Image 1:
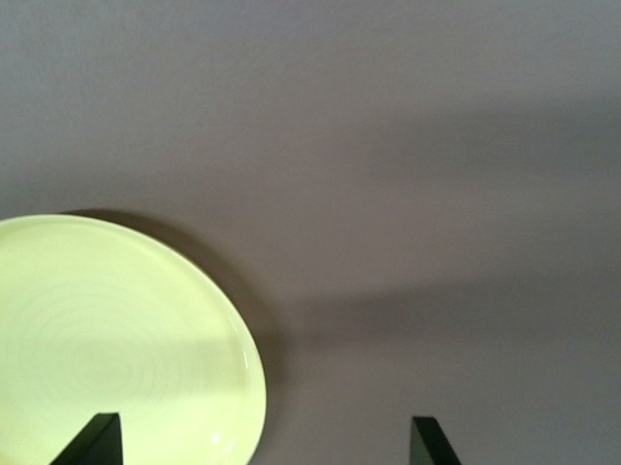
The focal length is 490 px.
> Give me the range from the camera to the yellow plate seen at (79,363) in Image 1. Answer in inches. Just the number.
10.2
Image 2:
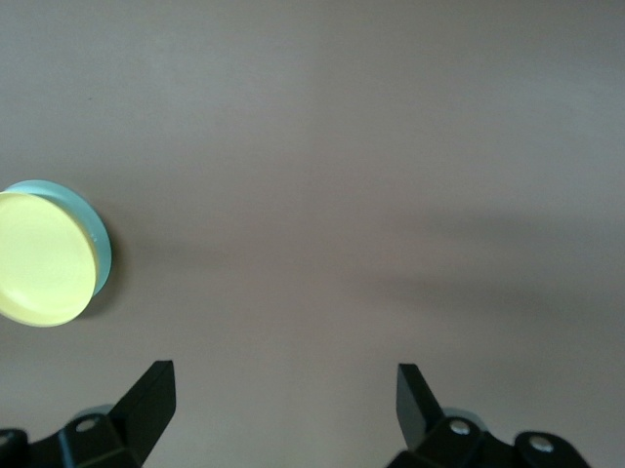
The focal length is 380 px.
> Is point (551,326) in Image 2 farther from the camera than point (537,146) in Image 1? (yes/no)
yes
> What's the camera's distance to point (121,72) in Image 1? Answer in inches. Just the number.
8.5
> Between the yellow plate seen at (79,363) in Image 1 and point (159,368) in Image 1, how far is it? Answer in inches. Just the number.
1.7
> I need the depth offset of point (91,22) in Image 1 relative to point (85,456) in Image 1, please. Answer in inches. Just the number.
3.5
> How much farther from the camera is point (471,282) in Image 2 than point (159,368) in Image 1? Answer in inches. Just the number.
8.8
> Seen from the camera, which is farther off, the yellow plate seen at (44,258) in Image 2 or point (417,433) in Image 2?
yellow plate seen at (44,258) in Image 2
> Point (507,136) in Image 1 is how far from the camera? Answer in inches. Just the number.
8.7
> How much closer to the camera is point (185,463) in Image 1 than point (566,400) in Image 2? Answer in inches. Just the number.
9.4
